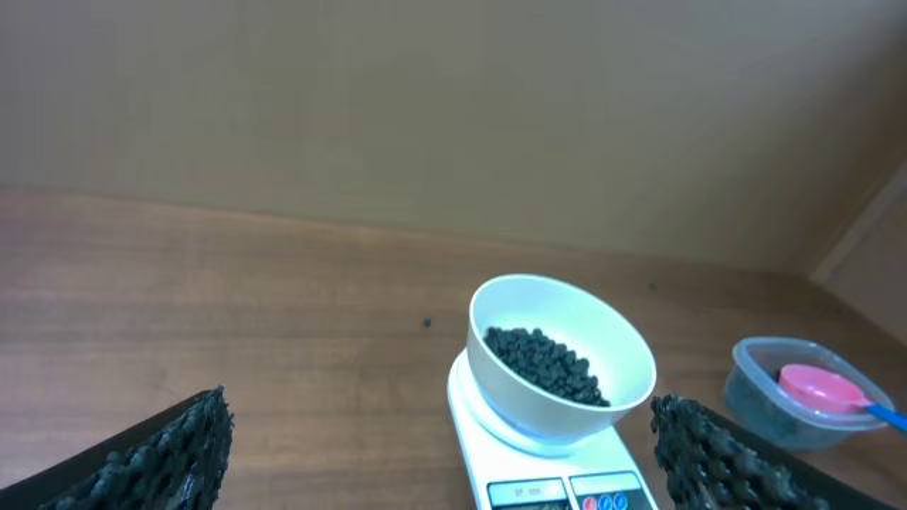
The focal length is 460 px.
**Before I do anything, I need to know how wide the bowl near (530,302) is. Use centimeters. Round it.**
~16 cm

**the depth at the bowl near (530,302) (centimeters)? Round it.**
~47 cm

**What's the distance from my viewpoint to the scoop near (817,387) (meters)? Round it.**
~0.52 m

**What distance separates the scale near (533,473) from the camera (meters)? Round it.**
~0.36 m

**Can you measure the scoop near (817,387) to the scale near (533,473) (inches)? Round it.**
~15 in

